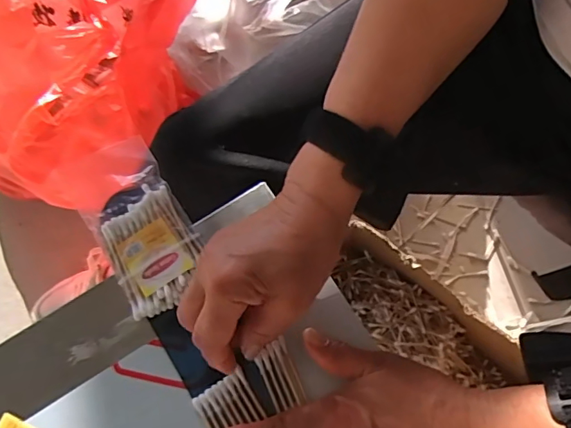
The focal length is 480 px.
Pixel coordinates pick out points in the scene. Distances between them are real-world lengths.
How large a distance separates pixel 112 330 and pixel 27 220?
62.2 cm

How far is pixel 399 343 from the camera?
0.681 metres

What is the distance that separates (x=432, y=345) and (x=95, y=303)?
0.492 metres

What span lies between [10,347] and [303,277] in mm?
220

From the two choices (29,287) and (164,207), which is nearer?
(164,207)

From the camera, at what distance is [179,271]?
1.128 feet

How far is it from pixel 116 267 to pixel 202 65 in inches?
22.66

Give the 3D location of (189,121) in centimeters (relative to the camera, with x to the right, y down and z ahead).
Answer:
(-8.0, -7.7, 40.1)

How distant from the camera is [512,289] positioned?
2.584 ft

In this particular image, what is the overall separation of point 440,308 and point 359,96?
501 millimetres

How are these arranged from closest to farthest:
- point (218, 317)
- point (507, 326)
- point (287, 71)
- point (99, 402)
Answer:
point (218, 317), point (99, 402), point (287, 71), point (507, 326)

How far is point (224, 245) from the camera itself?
0.293m

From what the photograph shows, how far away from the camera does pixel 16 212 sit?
86.6cm

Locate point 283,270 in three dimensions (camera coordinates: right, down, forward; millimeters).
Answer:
(-1, 32, 279)

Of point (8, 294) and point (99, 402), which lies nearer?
point (99, 402)

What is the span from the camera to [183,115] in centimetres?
41.2

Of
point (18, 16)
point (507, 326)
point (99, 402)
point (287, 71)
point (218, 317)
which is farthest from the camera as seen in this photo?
point (507, 326)

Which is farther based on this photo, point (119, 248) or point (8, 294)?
point (8, 294)

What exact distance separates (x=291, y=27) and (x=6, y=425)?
1.883ft

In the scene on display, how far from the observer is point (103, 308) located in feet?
1.143

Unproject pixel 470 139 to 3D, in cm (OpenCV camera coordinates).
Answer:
(12.8, -5.2, 33.6)

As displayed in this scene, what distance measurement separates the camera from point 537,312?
0.770 meters

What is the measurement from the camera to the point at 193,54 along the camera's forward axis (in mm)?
841
